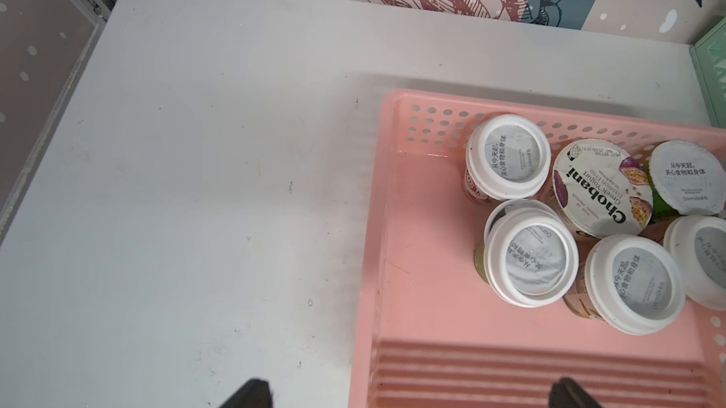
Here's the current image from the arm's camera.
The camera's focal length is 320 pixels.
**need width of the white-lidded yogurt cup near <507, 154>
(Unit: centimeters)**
About 7 cm.

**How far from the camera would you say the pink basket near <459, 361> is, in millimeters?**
About 286 mm.

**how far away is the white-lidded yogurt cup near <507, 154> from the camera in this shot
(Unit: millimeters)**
About 280 mm.

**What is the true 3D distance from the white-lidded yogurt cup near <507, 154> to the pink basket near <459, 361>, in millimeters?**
About 176 mm.

